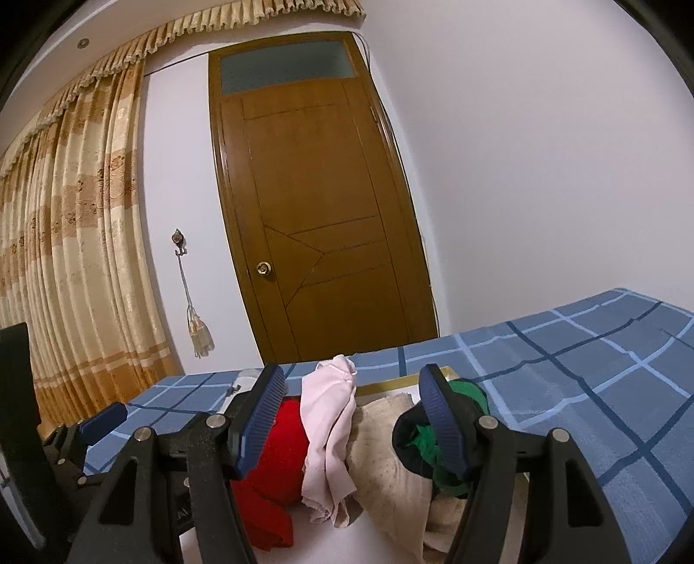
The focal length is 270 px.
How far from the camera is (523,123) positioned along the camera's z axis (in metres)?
0.517

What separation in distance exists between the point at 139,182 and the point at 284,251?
34.85 inches

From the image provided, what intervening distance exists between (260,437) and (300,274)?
3.787 ft

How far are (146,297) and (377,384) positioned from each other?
1188mm

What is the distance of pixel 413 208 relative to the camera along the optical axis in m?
1.280

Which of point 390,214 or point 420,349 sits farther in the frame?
point 390,214

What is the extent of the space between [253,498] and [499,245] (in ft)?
3.179

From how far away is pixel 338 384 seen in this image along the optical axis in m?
0.213

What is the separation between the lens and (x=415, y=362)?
0.404 metres

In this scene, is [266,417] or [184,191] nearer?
[266,417]

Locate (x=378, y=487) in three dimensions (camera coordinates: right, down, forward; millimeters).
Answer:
(19, 123, 143)

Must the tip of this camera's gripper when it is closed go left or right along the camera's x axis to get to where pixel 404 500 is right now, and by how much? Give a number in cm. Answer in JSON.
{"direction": "right", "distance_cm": 3.2}

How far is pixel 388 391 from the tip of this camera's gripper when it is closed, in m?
0.205

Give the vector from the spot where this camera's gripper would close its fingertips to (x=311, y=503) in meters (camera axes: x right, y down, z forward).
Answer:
(-0.026, 0.097, 0.007)

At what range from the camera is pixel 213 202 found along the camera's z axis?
1.073 m

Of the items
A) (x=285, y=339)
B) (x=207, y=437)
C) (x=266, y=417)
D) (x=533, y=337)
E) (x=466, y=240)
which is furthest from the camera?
(x=285, y=339)

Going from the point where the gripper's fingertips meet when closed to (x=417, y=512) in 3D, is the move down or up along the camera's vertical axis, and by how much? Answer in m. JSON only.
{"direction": "down", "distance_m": 0.089}

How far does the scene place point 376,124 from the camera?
46.56 inches

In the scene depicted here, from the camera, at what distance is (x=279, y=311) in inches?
47.48

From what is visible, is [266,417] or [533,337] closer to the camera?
[266,417]

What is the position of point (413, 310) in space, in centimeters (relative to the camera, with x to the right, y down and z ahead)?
(32.5, 6.0, 134.3)

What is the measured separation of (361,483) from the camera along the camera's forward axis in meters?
0.150

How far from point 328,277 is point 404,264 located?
385 millimetres

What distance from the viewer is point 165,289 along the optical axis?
1066 mm

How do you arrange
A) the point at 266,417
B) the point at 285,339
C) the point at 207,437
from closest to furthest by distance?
the point at 207,437 < the point at 266,417 < the point at 285,339

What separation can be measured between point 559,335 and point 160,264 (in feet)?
4.785

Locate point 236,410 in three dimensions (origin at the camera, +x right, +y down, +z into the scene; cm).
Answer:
(-3.9, 3.8, 8.0)
